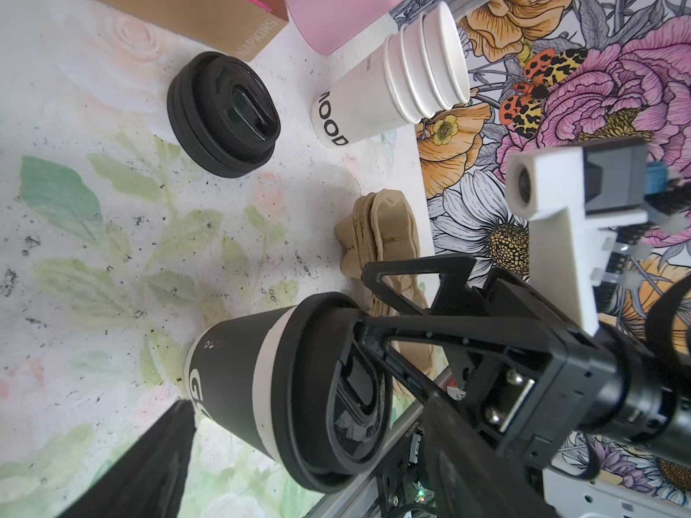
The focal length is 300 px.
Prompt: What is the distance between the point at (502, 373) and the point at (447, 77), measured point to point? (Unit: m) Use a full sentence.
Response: The distance of the point at (502, 373) from the point at (447, 77) is about 0.241 m.

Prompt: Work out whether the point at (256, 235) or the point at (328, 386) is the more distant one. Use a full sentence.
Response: As for the point at (256, 235) and the point at (328, 386), the farther away is the point at (256, 235).

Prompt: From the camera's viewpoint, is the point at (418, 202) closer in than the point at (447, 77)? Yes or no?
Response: no

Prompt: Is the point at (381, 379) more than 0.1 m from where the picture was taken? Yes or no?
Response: yes

